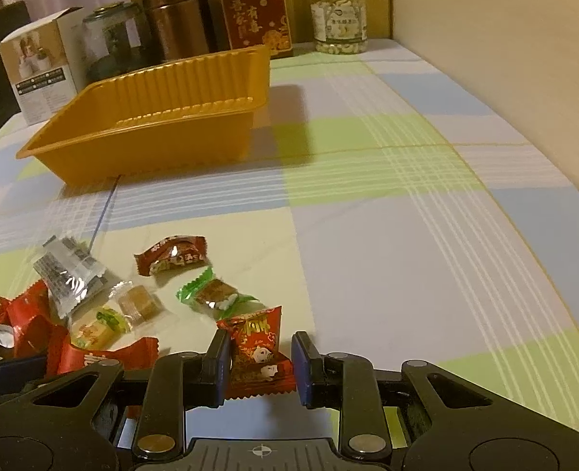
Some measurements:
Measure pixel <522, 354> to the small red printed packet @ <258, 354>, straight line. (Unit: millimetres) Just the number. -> 158
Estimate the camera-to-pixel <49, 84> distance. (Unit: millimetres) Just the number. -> 488
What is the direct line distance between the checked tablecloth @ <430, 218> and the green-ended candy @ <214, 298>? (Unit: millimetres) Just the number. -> 169
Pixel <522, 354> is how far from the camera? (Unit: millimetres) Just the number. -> 171
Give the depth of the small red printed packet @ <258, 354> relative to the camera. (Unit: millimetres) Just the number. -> 129
